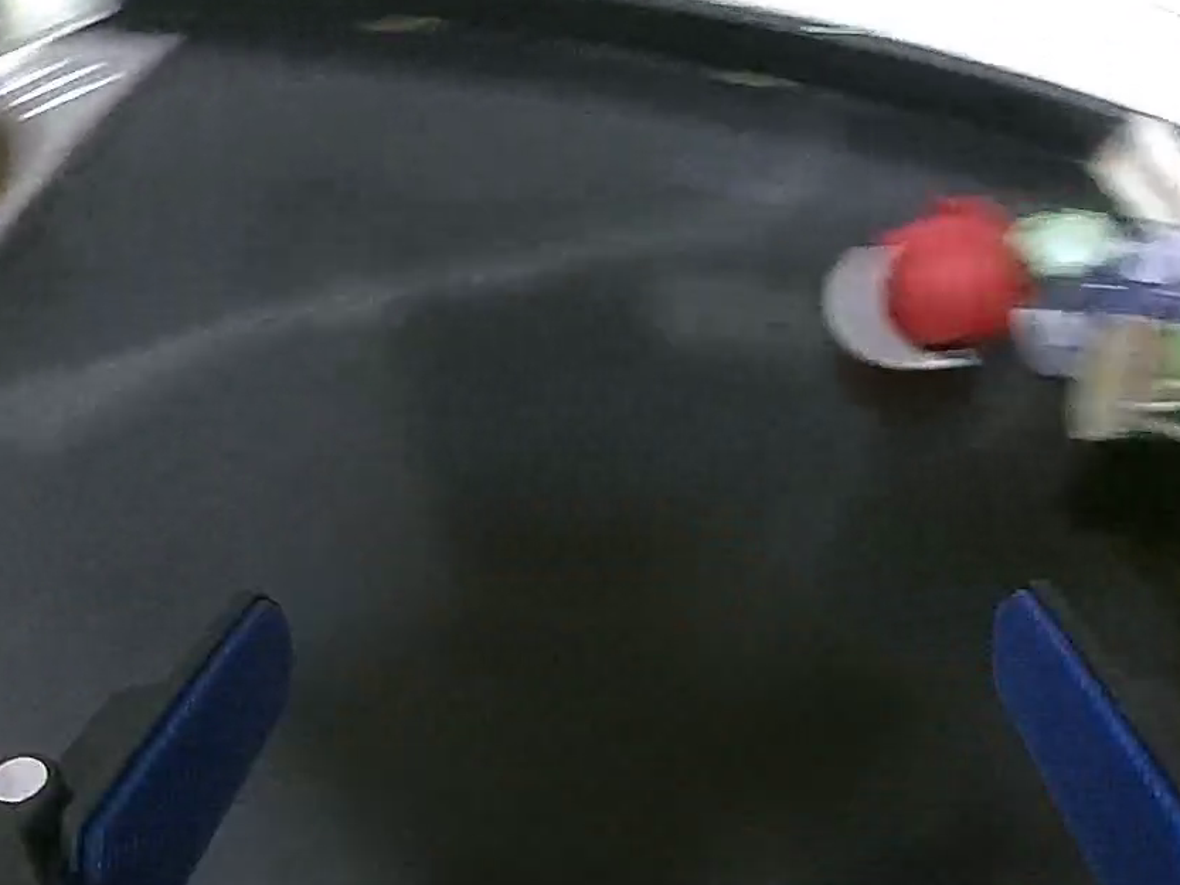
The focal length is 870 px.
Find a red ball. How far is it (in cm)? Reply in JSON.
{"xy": [958, 275], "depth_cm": 33.9}
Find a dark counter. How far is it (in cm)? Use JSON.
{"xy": [490, 424], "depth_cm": 33.1}
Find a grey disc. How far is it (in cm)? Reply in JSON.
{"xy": [859, 317], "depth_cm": 38.6}
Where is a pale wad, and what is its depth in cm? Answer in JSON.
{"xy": [1163, 176], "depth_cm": 43.4}
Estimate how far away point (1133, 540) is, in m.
0.326
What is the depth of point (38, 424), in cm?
30.2
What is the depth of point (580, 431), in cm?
33.3
